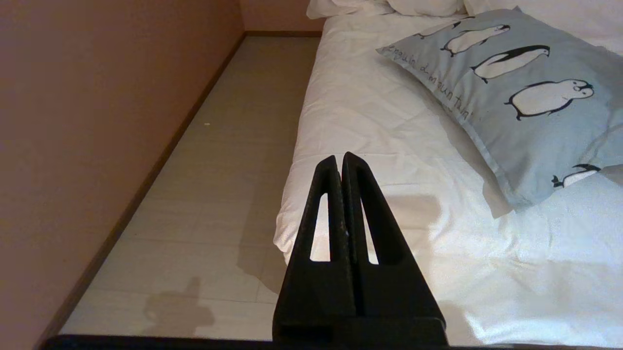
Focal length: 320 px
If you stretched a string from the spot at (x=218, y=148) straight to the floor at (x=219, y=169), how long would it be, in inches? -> 5.6 in
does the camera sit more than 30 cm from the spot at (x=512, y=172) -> yes
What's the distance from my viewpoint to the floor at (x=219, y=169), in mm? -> 1384 mm
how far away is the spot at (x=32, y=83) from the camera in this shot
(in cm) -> 79.9 cm
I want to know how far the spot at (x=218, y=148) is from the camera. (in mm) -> 1477 mm
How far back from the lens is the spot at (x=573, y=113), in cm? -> 47.1 cm
